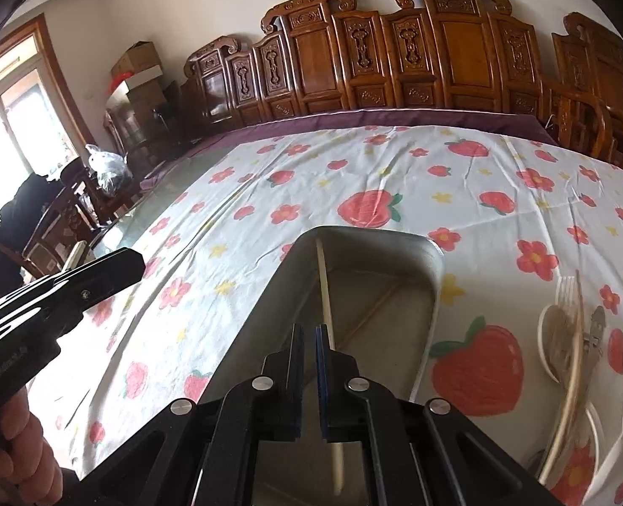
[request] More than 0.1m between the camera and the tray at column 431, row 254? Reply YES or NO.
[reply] YES
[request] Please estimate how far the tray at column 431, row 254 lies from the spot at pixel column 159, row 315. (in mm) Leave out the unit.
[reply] 310
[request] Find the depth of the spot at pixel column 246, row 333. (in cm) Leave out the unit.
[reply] 17.2
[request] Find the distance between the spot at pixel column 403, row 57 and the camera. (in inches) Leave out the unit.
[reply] 32.5
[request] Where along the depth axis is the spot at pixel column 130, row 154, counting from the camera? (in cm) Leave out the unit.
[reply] 126.3
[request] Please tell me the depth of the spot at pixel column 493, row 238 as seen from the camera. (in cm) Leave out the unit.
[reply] 22.7
